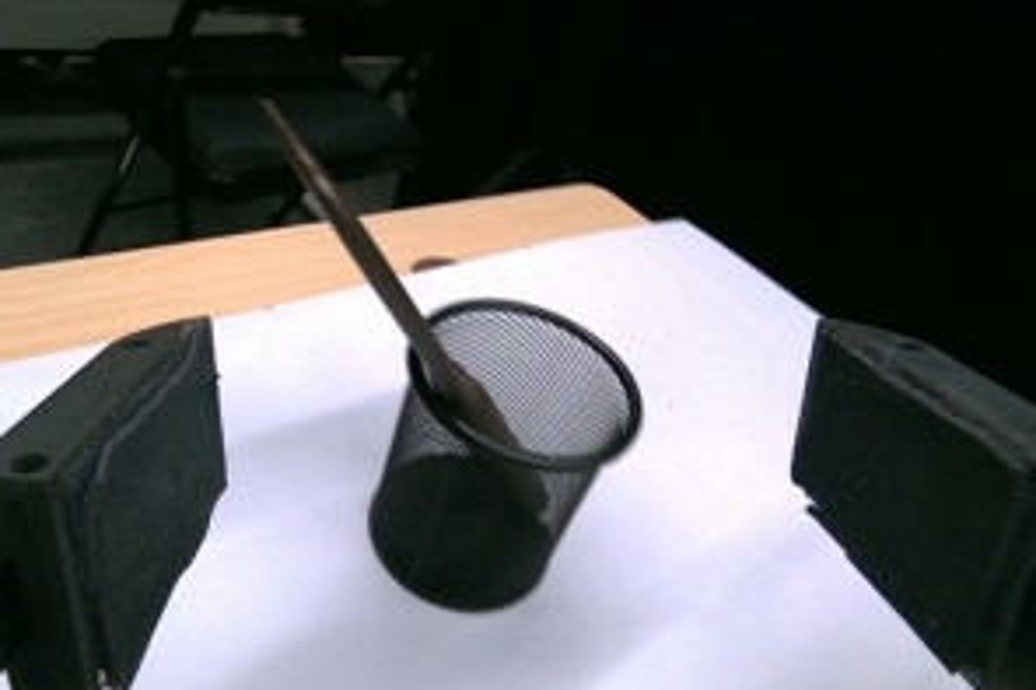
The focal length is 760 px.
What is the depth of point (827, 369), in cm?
9.7
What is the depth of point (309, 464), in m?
0.353
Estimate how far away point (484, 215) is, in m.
0.614
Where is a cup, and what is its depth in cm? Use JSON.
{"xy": [481, 495], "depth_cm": 27.2}
